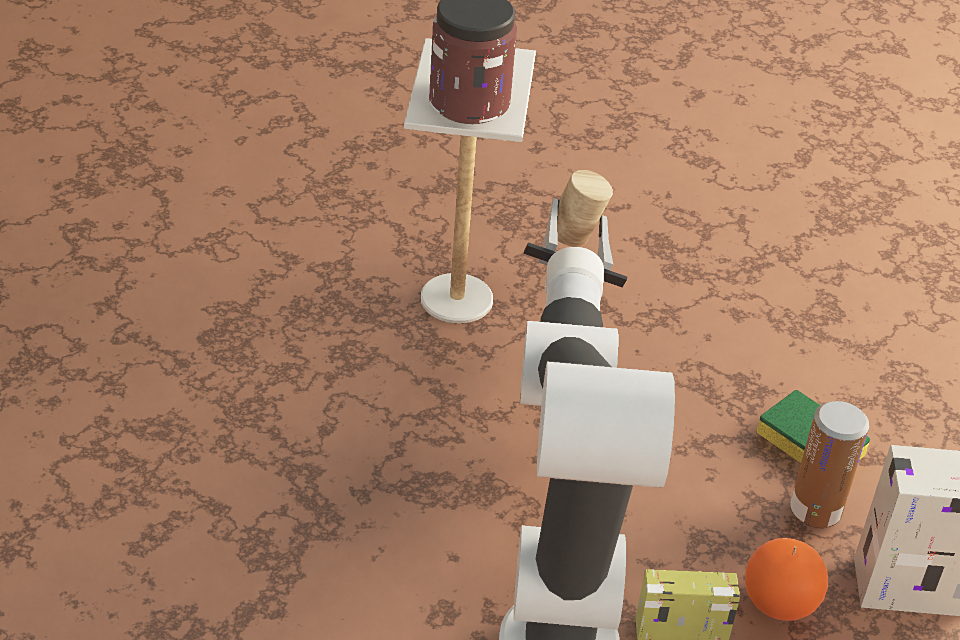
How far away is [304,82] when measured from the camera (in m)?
2.222

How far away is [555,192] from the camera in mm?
2075

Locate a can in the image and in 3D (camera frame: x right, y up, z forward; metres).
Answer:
[829, 464], at (0.338, -0.140, 1.619)

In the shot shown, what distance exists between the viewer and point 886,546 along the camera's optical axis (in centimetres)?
154.9

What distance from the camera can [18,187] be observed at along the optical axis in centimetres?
201.5

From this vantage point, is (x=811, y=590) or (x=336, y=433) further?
(x=336, y=433)

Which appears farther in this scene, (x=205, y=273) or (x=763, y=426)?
(x=205, y=273)

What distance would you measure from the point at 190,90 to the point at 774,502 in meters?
0.966

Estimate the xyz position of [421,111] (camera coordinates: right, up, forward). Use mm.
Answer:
(-59, 209, 1676)

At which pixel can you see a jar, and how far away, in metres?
(472, 59), 1.608 metres

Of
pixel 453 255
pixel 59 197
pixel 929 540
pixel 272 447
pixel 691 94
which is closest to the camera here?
pixel 929 540

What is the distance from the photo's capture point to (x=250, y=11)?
2346 millimetres

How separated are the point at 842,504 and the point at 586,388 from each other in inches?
22.87

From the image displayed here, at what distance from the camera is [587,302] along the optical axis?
5.599 feet

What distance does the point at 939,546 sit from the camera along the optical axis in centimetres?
154.5

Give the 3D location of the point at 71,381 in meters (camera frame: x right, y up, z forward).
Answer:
(-0.432, -0.065, 1.772)

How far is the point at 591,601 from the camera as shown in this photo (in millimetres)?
1425

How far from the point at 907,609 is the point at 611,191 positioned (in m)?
0.554

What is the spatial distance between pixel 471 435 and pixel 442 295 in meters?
0.216
